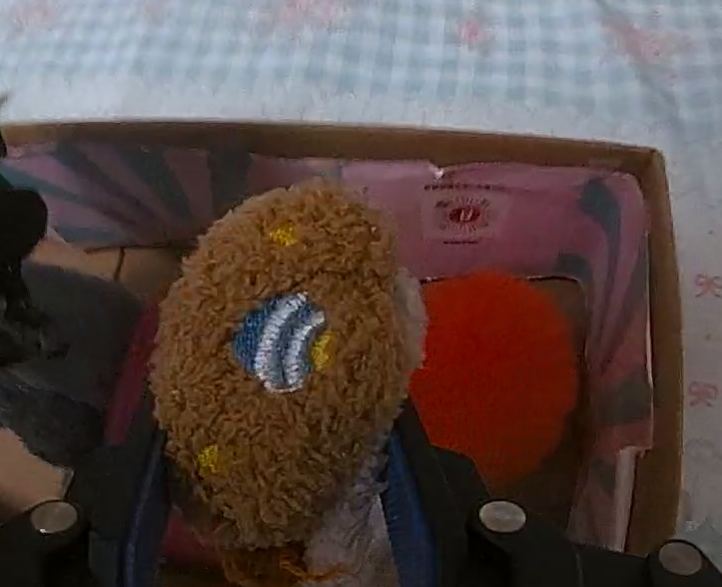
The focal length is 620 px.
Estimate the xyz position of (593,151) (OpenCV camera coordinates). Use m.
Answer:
(0.070, -0.040, 0.170)

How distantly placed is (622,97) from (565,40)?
0.044m

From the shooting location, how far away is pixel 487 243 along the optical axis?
0.220m

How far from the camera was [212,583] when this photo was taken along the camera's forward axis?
0.207m

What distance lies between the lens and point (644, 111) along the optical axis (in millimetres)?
277

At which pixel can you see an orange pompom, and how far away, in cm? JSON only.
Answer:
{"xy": [495, 372], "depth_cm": 19.7}

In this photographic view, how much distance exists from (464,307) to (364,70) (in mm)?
160

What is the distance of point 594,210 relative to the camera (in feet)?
0.634

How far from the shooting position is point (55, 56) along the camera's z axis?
13.34 inches

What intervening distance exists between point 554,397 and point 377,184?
92 millimetres

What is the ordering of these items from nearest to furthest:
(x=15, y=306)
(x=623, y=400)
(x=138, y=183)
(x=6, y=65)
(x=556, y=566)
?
(x=556, y=566) < (x=15, y=306) < (x=623, y=400) < (x=138, y=183) < (x=6, y=65)

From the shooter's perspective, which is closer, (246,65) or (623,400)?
(623,400)

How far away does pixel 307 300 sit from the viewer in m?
0.097

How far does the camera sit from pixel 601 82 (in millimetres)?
285

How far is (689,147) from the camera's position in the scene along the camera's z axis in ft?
0.878

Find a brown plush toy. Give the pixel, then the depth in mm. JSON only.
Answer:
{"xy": [279, 352], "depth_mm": 94}

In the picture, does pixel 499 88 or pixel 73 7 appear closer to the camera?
pixel 499 88

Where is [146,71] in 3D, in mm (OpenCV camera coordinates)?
(-123, -129, 323)
